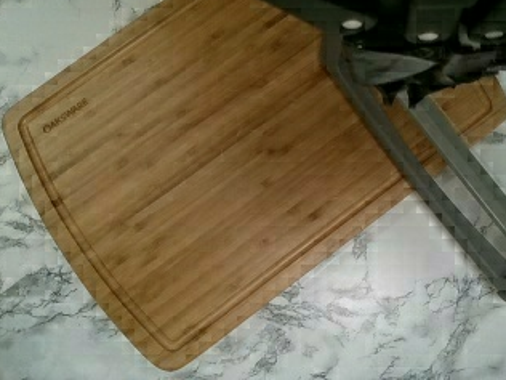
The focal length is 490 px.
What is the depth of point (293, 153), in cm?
45.6
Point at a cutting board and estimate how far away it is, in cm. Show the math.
Pixel: (208, 164)
Endpoints: (66, 259), (326, 74)
Span in pixels = √((326 - 66)² + (259 - 74)²) = 319 px
Real span ≈ 29.3 cm
Distance = focal length · real span / span in pixels = 490 · 29.3 / 319 = 45.0 cm
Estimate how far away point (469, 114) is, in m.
0.459
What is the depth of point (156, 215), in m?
0.452
